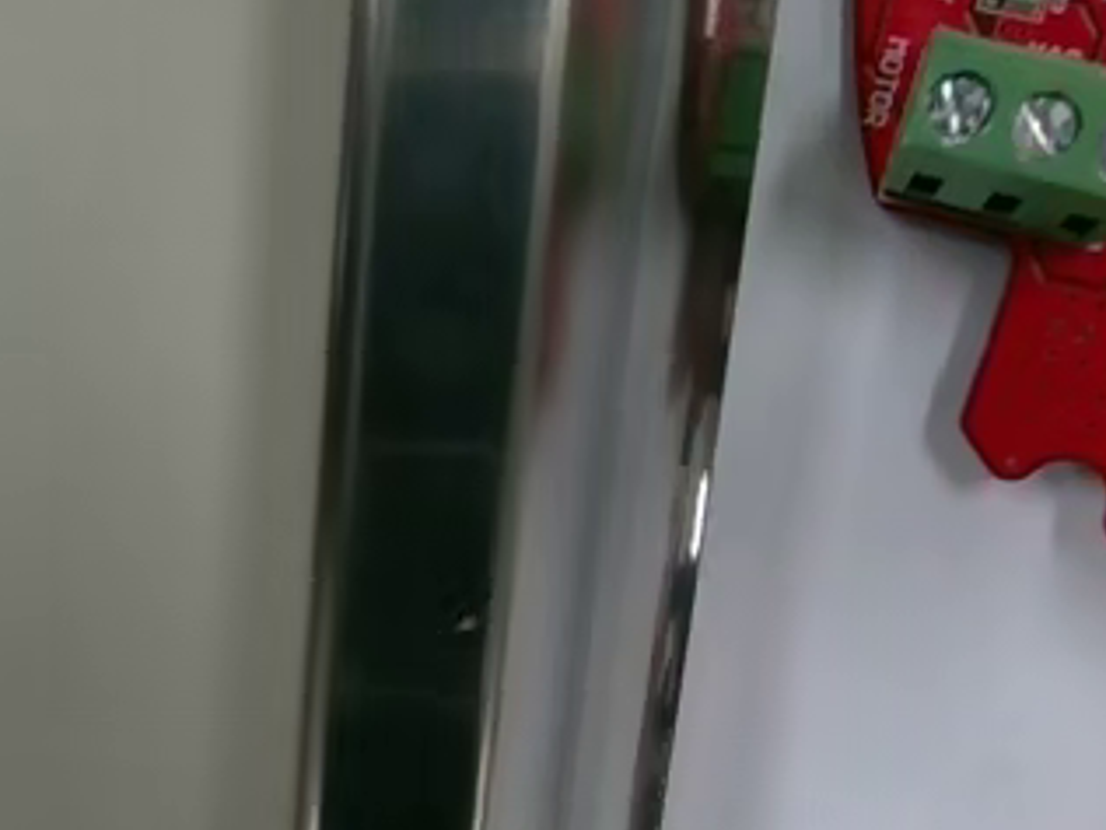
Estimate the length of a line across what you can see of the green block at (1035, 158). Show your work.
Actual size ≈ 1.1 cm
Edges: (1020, 229), (1058, 58)
Size in the image = √((1058 − 1020)² + (229 − 58)²) = 175 px
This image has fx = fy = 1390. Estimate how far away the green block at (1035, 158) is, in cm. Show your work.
Distance from the camera = focal length × actual size ÷ size in the image = 1390 × 1.1 ÷ 175 = 8.7 cm
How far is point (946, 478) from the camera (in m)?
0.10
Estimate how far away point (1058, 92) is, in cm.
8.5
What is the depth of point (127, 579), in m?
0.11
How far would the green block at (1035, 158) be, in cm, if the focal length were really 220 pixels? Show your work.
Distance from the camera = focal length × actual size ÷ size in the image = 220 × 1.1 ÷ 175 = 1.4 cm
